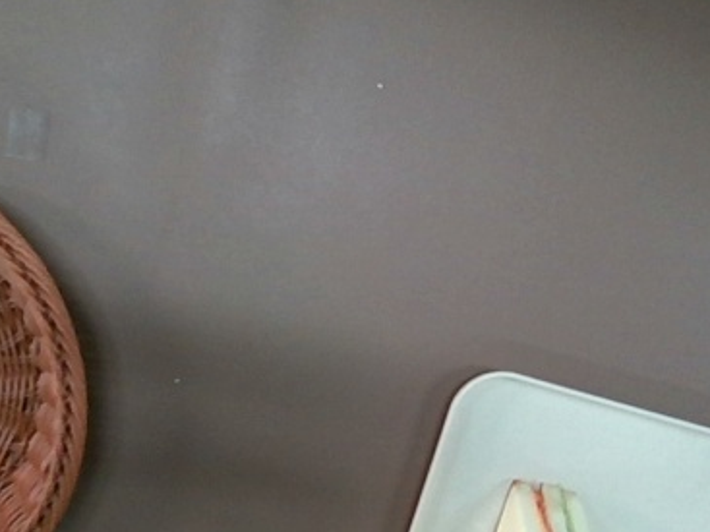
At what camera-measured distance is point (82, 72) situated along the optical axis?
0.448 meters

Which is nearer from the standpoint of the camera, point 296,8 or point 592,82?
point 296,8

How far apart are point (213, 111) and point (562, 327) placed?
0.262 m

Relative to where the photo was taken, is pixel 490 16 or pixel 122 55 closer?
pixel 122 55

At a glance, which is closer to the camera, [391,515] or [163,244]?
[163,244]

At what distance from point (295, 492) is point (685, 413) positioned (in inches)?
10.46

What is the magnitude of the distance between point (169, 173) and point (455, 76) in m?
0.186

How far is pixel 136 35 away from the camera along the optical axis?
45.2 cm

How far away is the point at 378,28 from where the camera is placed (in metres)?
0.474

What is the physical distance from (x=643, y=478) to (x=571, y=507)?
0.056 m

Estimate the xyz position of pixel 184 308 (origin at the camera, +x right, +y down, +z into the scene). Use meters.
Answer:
(-0.108, 0.027, 0.465)

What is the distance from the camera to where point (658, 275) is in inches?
20.09

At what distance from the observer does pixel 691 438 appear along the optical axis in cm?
51.9

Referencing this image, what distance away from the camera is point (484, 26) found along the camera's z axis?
48.4 centimetres

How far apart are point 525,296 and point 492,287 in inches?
0.89

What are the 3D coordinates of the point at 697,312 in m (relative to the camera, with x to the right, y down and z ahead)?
(0.222, 0.032, 0.516)

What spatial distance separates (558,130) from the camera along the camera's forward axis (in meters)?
0.495

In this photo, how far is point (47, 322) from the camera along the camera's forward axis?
1.307 feet

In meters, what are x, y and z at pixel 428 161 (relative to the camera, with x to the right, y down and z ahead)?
(0.044, -0.064, 0.483)

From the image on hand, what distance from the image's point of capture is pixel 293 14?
0.466 m

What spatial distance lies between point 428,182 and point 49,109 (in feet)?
0.778
